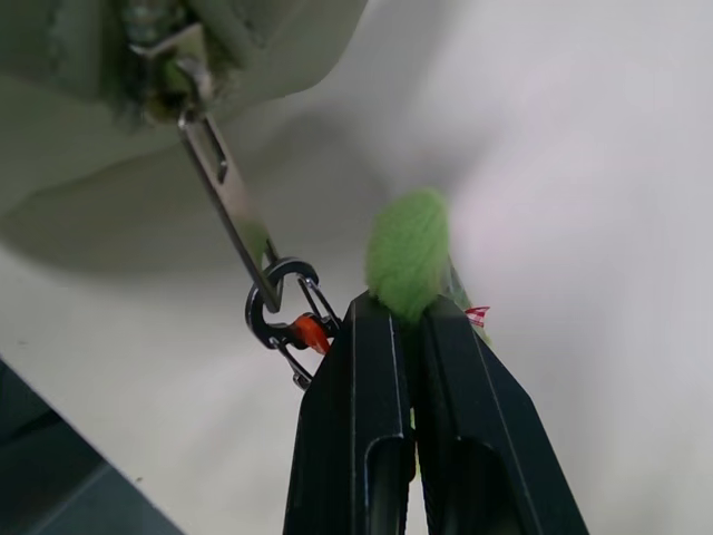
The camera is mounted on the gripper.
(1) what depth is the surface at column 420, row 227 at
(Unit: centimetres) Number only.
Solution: 8.3
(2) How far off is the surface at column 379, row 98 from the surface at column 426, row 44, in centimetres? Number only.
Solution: 2.8
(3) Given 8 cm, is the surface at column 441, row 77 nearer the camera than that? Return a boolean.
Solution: False
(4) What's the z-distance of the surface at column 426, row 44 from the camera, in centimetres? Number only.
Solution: 14.8
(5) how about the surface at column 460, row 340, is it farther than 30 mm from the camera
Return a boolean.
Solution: True
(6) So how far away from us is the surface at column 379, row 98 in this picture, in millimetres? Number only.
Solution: 141
